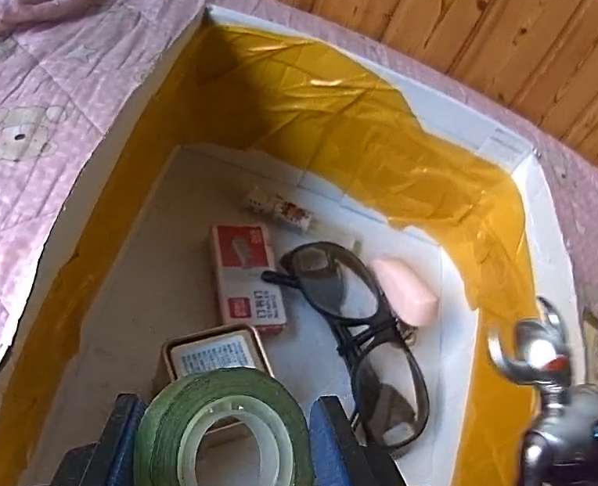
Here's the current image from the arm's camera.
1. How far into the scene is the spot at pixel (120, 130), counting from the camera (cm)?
19.1 cm, roughly.
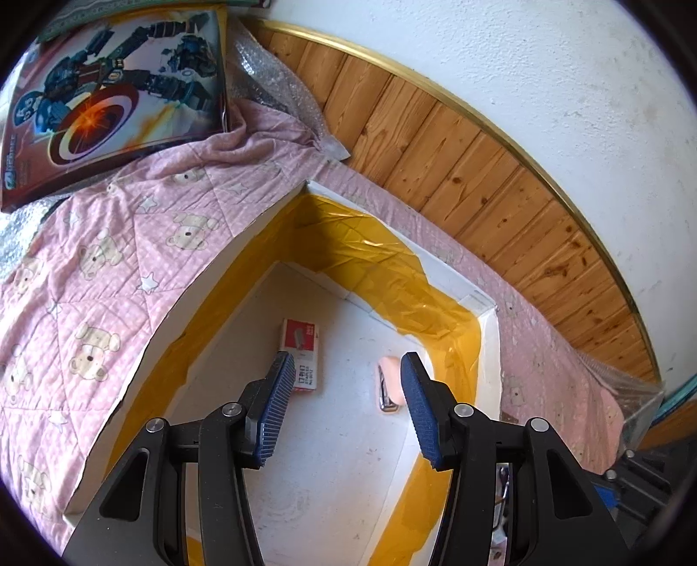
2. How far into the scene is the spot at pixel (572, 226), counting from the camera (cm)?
37.7 cm, roughly.
